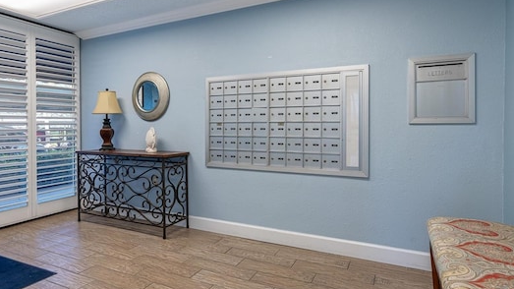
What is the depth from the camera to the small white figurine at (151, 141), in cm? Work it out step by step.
Edge pixels: (151, 127), (151, 152)
Actual size across the line of sight ≈ 29.4 cm
Size in the image = 152 - 127 = 25 px
Focal length ≈ 290 px
Distance from the camera = focal length * actual size / size in the image = 290 * 29.4 / 25 = 341.0 cm
